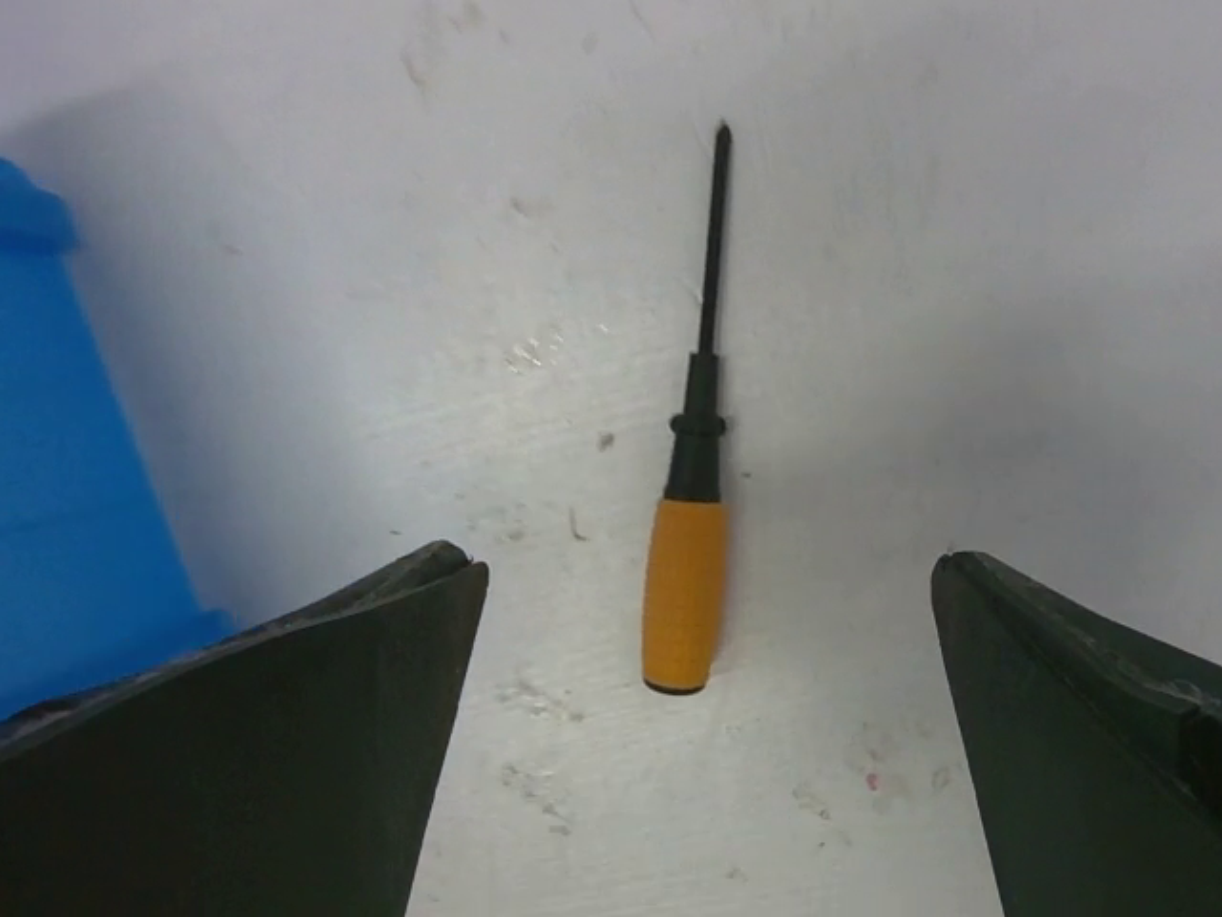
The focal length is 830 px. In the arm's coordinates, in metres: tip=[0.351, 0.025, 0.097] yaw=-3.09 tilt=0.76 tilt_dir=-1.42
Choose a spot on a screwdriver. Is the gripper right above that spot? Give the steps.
Screwdriver: pixel (688, 526)
Spot straight below the gripper: (737, 481)
Offset right in the picture ~ -0.012 m
Offset up in the picture ~ -0.010 m
Picture right, in the arm's axes = (cos(yaw), sin(yaw)) = (cos(-3.09), sin(-3.09)) = (-0.999, -0.052)
Picture up, in the arm's axes = (-sin(yaw), cos(yaw)) = (0.052, -0.999)
Move = offset right * picture right + offset up * picture up = -0.012 * (-0.999, -0.052) + (-0.010) * (0.052, -0.999) = (0.011, 0.011) m
Target = tip + move = (0.351, 0.025) + (0.011, 0.011) = (0.362, 0.036) m
Distance to move = sqrt(0.011**2 + 0.011**2) = 0.016 m
Lined up (within 0.02 m)? 0.016 < 0.02, so yes
